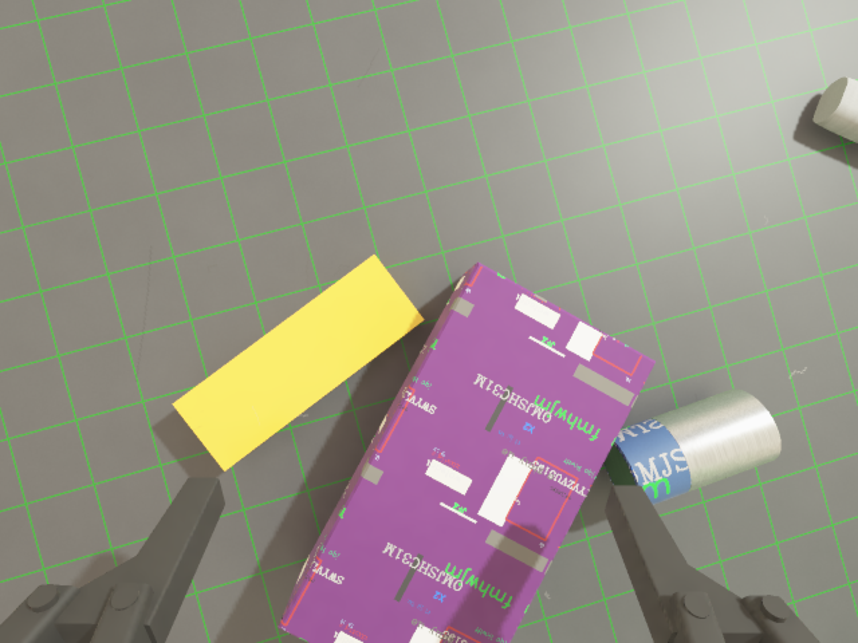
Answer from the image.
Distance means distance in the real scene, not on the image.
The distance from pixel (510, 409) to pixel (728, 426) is 7.5 centimetres.
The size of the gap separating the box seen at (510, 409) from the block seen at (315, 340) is 0.5 centimetres.
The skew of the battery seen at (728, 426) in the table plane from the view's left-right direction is 18°.
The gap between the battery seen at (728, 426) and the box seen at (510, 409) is 0.7 centimetres.
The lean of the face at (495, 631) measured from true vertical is 90°.
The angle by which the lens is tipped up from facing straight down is 4°.
